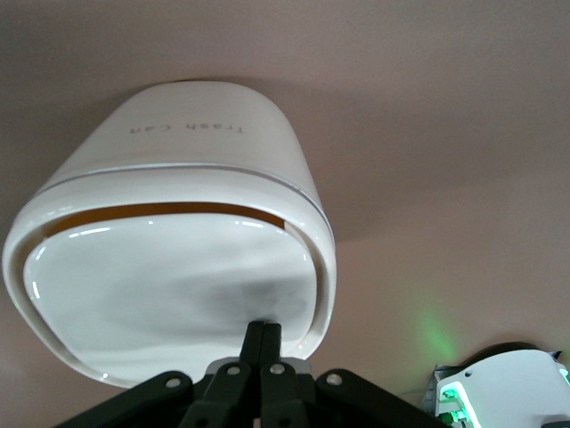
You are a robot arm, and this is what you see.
depth of the spot at x=436, y=71 roughly 228 mm
i need the depth for the spot at x=27, y=362 roughly 383 mm
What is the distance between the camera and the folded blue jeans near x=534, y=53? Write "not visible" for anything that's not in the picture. not visible
Where in the image can you see the trash can? Write "not visible" for anything that's not in the picture. x=178, y=231
